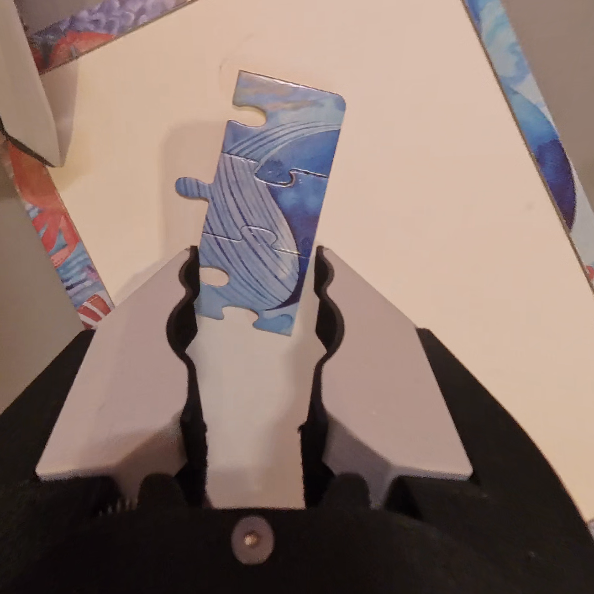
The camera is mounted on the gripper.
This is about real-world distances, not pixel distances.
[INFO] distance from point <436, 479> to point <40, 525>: 6.2cm
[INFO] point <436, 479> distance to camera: 6.5cm
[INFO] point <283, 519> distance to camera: 5.3cm
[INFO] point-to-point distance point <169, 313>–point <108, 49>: 12.6cm
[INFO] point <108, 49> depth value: 14.1cm
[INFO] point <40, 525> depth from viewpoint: 5.1cm
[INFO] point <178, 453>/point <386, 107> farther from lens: point <386, 107>
